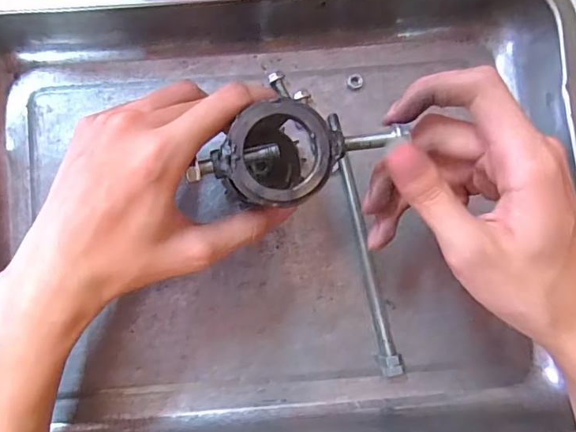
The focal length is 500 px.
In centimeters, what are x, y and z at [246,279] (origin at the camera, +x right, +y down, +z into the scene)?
(-2.8, 4.2, 32.6)

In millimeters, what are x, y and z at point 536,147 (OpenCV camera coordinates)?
(102, -29, 220)

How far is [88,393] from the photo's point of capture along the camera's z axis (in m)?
0.305

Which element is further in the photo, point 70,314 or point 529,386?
point 529,386

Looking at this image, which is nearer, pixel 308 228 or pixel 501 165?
pixel 501 165

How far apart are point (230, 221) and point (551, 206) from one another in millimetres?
143

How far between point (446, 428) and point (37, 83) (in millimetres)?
349

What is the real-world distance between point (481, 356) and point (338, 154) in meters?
0.189

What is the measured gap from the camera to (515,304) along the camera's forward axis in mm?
233

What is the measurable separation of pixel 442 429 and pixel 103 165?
26.3 centimetres

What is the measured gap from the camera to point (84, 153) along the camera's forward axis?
8.98 inches

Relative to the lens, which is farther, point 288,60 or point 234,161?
point 288,60

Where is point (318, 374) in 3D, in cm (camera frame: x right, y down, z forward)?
(1.9, 10.2, 32.4)

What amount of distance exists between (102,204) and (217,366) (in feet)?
0.493

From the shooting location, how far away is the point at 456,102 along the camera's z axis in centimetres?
23.1

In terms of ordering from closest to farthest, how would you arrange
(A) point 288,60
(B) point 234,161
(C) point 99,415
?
(B) point 234,161 < (C) point 99,415 < (A) point 288,60

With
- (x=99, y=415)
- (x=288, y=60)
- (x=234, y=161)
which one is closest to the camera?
(x=234, y=161)

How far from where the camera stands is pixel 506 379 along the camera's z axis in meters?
0.337

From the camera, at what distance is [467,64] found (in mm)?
358

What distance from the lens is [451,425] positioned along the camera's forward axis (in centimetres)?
32.7

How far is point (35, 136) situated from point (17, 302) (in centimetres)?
14.0

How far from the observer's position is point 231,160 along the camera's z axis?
0.221m

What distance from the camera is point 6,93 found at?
0.312 m
